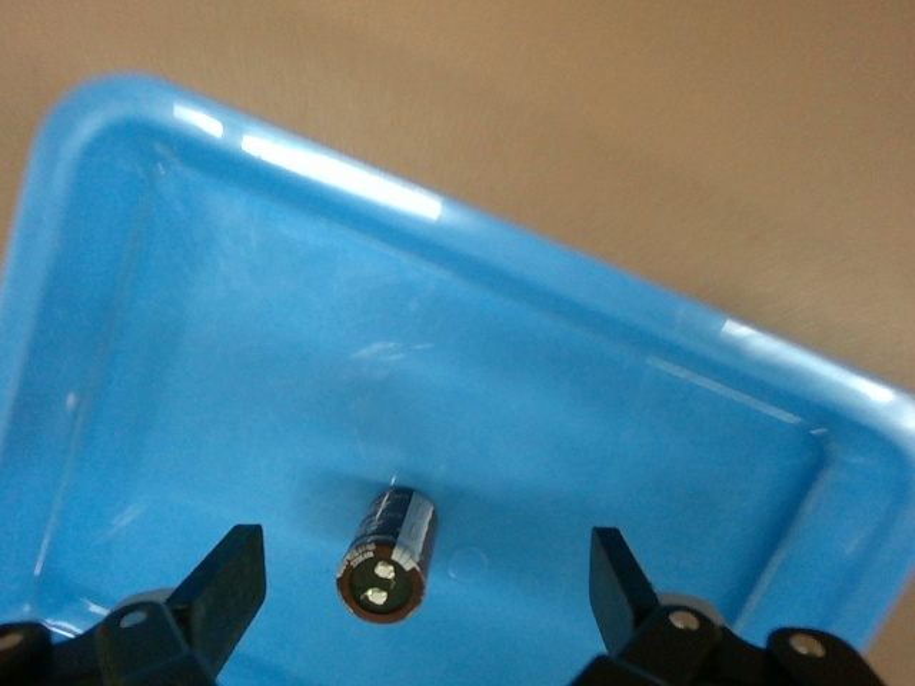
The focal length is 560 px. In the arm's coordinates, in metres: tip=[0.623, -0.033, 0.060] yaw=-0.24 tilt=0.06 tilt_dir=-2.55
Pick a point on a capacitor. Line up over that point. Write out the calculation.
Capacitor: at (385, 553)
Where the gripper would land: (443, 479)
Error right in the picture ≈ -0.016 m
Error up in the picture ≈ -0.009 m
Picture right, in the arm's axes = (cos(yaw), sin(yaw)) = (cos(-0.24), sin(-0.24)) = (0.971, -0.238)
Picture up, in the arm's axes = (-sin(yaw), cos(yaw)) = (0.238, 0.971)
Move = error right · picture right + error up · picture up = -0.016 · (0.971, -0.238) + (-0.009) · (0.238, 0.971) = (-0.018, -0.005) m
Target = tip + move = (0.623, -0.033) + (-0.018, -0.005) = (0.605, -0.038) m
Distance to move = √((-0.018)² + (-0.005)²) = 0.019 m
Lined up already (within 0.02 m)? 0.019 < 0.02, so yes
